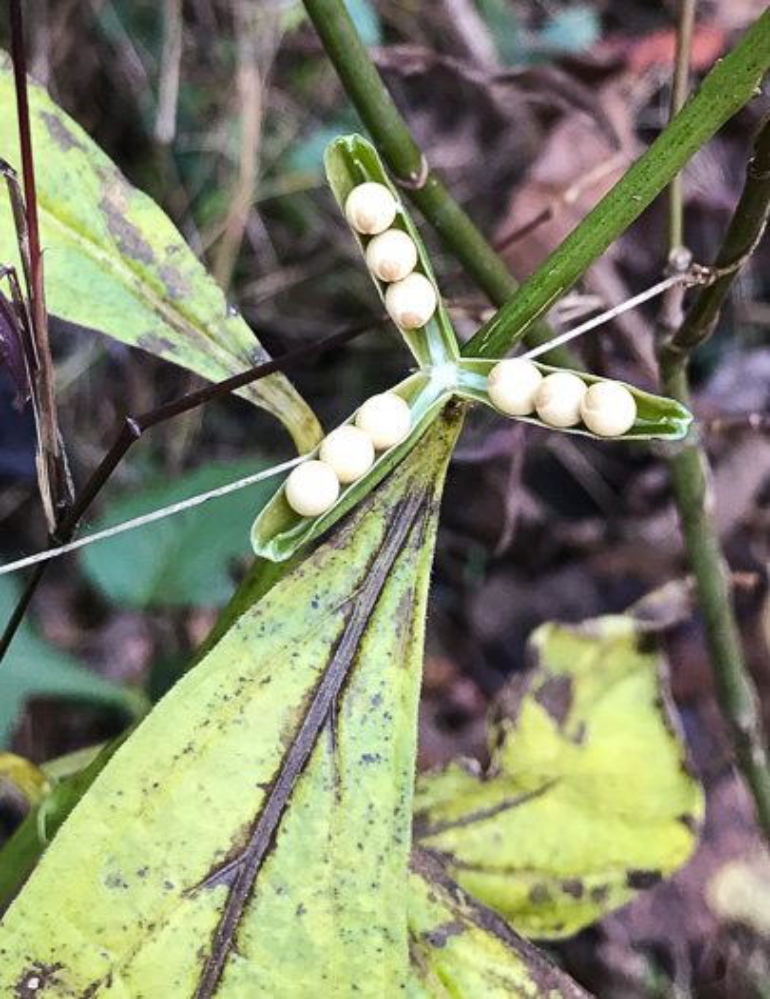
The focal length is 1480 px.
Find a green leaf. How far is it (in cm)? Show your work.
Location: (571, 784)
Opposite edges: (506, 914), (643, 628)
Apparent span = sqrt((643 - 506)^2 + (914 - 628)^2) = 317 px
True span ≈ 3.8 cm
Distance from the camera = focal length * true span / apparent span = 1480 * 3.8 / 317 = 17.7 cm
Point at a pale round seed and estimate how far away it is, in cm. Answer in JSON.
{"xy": [348, 453], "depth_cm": 11.8}
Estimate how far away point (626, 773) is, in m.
0.179
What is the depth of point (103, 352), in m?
0.236
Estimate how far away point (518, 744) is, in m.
0.182
